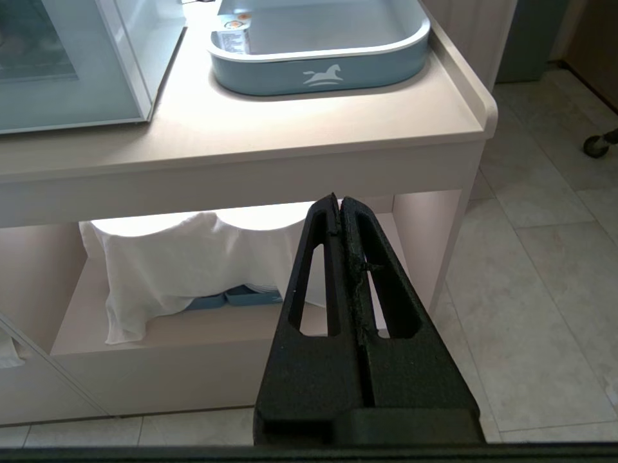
**Estimate the camera's range to the spot at [531, 314].**
1.299 meters

**Work out whether the spot at [393, 217] or the spot at [589, 53] is the more distant one.**
the spot at [589, 53]

**If I'm looking through this camera, how far away is the spot at [161, 201]?**
0.570 meters

